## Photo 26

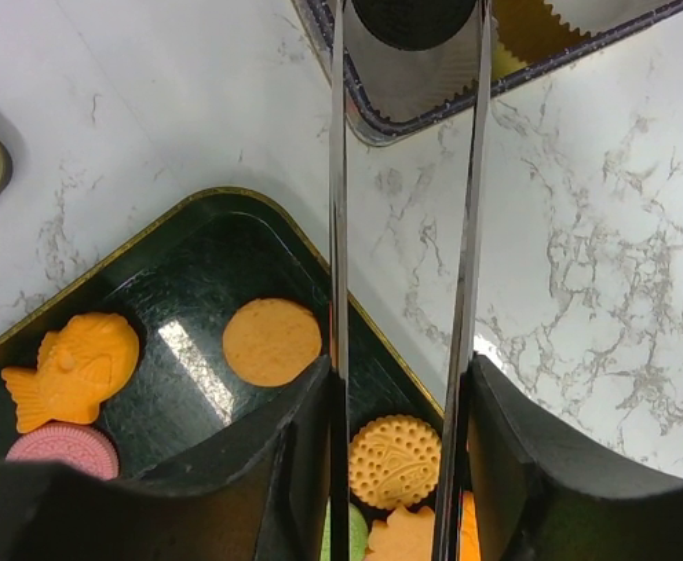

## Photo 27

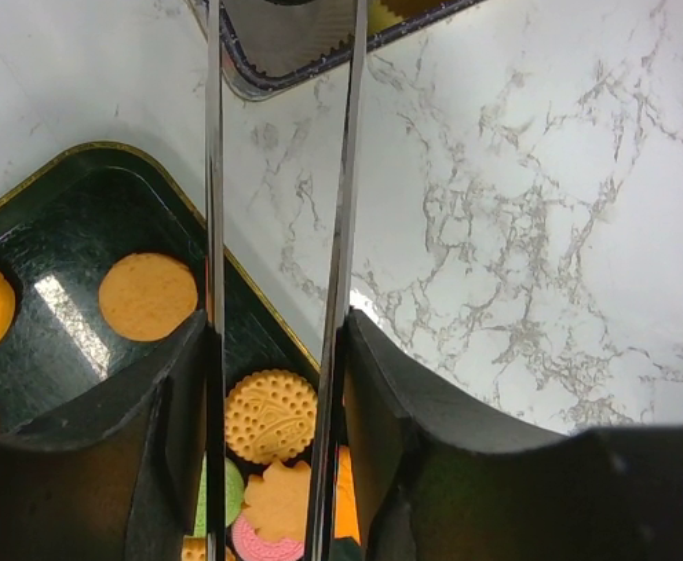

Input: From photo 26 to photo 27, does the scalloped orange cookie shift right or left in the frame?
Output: left
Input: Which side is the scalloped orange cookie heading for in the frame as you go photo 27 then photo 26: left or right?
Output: right
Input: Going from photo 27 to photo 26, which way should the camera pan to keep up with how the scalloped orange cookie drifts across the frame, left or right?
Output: right
